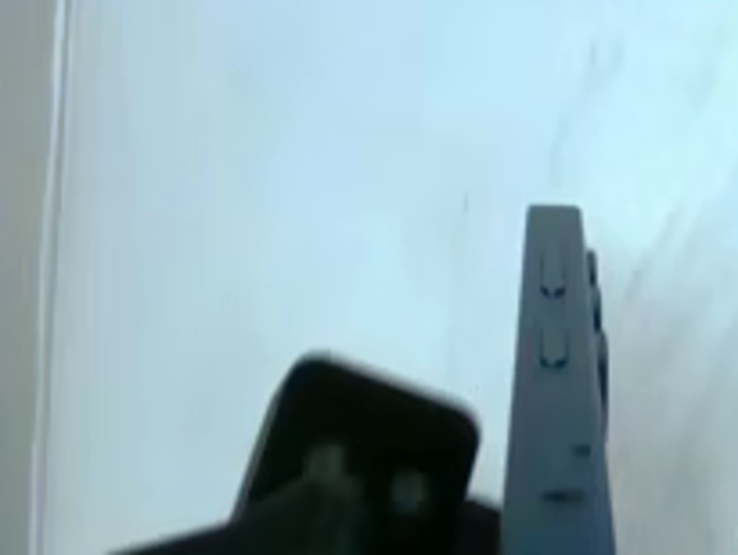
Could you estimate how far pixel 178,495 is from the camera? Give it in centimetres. 53.6
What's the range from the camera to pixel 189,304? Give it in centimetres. 46.1
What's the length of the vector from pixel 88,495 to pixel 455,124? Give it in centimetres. 24.3
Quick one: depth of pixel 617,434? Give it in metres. 0.537
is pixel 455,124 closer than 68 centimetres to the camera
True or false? true
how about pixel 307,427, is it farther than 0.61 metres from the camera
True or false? false
